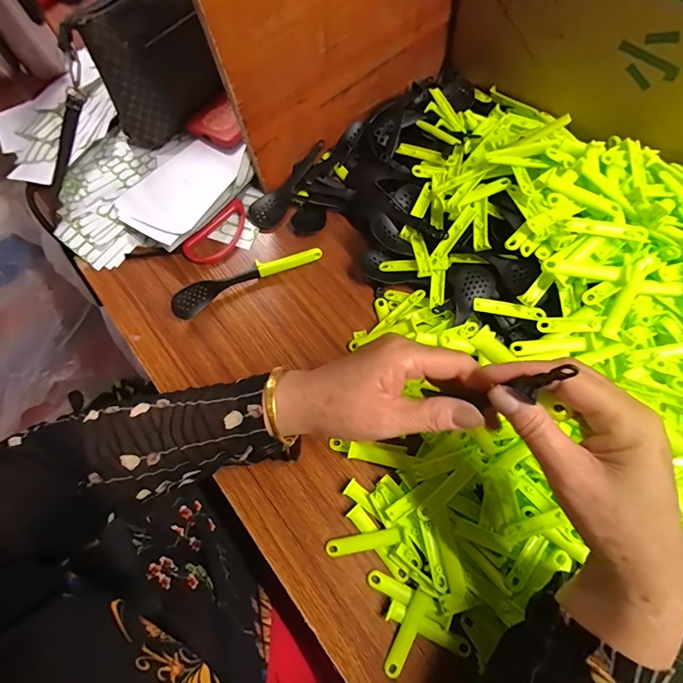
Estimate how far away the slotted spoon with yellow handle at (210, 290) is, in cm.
44.5
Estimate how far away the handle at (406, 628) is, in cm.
33.1
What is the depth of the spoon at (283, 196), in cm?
49.1
